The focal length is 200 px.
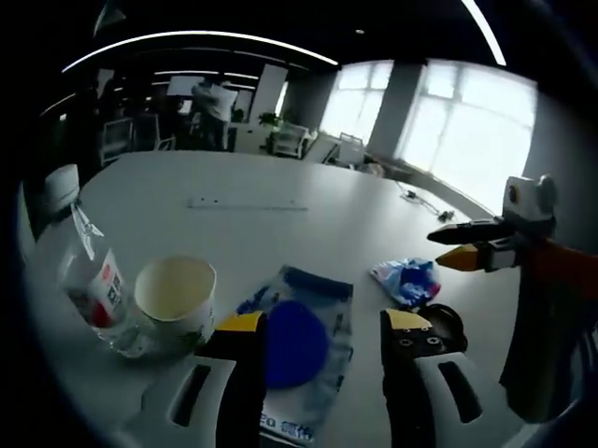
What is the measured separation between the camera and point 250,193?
492mm

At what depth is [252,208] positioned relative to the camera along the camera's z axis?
1.396 ft

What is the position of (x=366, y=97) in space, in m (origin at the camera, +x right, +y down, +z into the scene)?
(0.902, -2.383, 2.908)

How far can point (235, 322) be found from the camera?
88 millimetres

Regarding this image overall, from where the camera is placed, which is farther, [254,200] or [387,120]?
[387,120]

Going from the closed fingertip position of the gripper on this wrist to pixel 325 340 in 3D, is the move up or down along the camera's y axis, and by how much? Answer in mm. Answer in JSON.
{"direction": "down", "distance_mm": 71}

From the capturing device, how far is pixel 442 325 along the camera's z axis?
0.251 m

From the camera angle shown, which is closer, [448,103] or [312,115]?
[448,103]

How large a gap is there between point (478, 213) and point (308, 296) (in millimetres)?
2192

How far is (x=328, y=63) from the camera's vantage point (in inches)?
134.39

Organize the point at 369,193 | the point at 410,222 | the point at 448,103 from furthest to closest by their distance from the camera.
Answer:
the point at 448,103 → the point at 369,193 → the point at 410,222

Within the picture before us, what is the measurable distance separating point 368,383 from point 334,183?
734 mm

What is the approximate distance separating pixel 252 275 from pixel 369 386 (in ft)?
0.681

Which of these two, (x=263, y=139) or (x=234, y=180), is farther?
(x=263, y=139)

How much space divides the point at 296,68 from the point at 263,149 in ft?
10.972

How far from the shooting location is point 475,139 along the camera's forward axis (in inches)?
60.16

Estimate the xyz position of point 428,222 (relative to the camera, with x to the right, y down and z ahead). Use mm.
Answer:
(467, -28, 733)

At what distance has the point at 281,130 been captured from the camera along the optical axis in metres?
2.862

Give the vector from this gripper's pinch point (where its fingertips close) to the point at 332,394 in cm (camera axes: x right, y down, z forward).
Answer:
(1.7, 10.7, 1.4)

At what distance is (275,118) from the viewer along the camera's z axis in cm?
300.7

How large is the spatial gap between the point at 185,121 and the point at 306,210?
3.158m

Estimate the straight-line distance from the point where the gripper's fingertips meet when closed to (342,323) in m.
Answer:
0.116

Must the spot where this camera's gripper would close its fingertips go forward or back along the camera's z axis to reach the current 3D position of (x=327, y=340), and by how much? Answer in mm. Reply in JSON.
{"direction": "forward", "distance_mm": 69}

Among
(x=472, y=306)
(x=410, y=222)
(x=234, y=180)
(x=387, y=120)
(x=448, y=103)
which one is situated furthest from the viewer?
(x=387, y=120)

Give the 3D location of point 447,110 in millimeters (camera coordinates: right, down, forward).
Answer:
(1653, -1507, 1755)

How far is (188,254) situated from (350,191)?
63.3cm

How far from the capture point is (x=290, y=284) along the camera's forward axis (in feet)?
0.828
